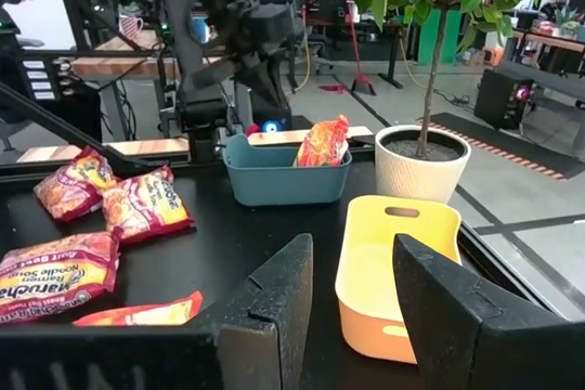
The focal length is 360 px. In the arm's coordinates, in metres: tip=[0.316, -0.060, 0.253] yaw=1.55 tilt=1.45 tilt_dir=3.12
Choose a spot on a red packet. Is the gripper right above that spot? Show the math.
Red packet: pixel (42, 276)
Where the gripper would land: below the image
Error right in the image ≈ -0.325 m
Error up in the image ≈ 0.219 m
Image right, in the arm's axes = (cos(yaw), sin(yaw)) = (cos(1.55), sin(1.55)) = (0.021, 1.000)
Image up, in the arm's axes = (-sin(yaw), cos(yaw)) = (-1.000, 0.021)
Move = error right × image right + error up × image up = -0.325 × (0.021, 1.000) + 0.219 × (-1.000, 0.021) = (-0.226, -0.320) m
Target = tip + move = (0.316, -0.060) + (-0.226, -0.320) = (0.090, -0.380) m
Distance to move = √((-0.226)² + (-0.320)²) = 0.392 m
Lined up (within 0.02 m)? 0.392 ≥ 0.02, so no
